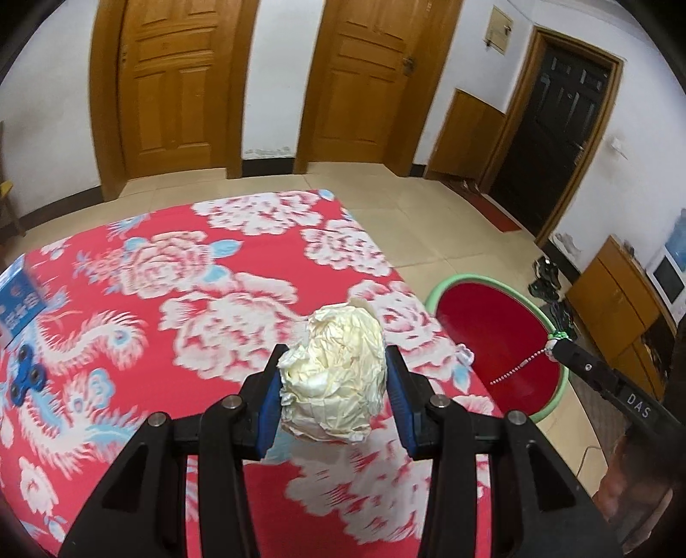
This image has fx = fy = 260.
Of the surface at (557, 280) and the surface at (356, 119), the lower depth value goes to the surface at (557, 280).
The surface at (406, 243) and the crumpled cream paper ball seen at (332, 378) are 4.4 ft apart.
Of the crumpled cream paper ball seen at (332, 378) and the red floral tablecloth seen at (193, 300), the shallower in depth is the crumpled cream paper ball.
The estimated depth of the surface at (515, 131) from the camera is 6.0 ft.
The depth of the surface at (181, 108) is 3.9 ft.
The surface at (557, 280) and the red floral tablecloth seen at (193, 300) are 6.6 ft apart.
Measured from the camera, the surface at (425, 65) is 4.5 ft away.
Between the surface at (515, 131) and the surface at (549, 313), the distance is 6.1 ft.
